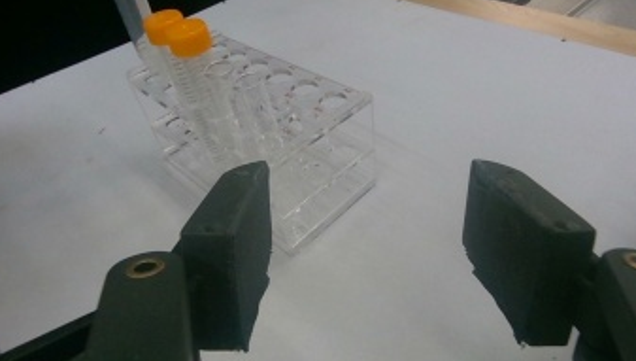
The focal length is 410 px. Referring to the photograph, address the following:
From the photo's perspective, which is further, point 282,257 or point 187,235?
point 282,257

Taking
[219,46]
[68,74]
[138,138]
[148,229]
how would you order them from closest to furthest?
[148,229]
[219,46]
[138,138]
[68,74]

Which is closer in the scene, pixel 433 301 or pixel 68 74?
pixel 433 301

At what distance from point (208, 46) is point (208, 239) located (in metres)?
0.160

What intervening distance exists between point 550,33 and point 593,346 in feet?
1.553

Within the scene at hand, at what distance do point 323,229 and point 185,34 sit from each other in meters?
0.134

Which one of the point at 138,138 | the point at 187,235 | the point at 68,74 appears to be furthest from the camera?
the point at 68,74

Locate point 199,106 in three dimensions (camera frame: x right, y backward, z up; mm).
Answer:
(-68, -241, 42)

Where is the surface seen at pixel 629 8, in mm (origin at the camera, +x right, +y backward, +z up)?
(1478, -1891, 816)

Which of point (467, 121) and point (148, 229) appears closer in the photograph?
point (148, 229)

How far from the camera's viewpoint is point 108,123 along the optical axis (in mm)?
382

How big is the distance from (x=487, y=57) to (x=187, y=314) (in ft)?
1.301

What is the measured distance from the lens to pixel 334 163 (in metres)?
0.258

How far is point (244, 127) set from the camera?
227 mm

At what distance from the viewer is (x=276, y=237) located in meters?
0.261

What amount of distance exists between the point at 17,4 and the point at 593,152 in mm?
682

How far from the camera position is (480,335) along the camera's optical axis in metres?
0.198

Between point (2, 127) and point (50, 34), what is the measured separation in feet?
0.876

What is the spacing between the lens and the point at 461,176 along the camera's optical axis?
0.279 metres

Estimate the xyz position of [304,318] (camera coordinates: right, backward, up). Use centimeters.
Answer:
(-0.7, -21.8, -7.4)

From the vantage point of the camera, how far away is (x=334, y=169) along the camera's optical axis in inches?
9.98

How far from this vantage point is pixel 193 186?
12.06 inches

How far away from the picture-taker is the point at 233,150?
22.9 cm
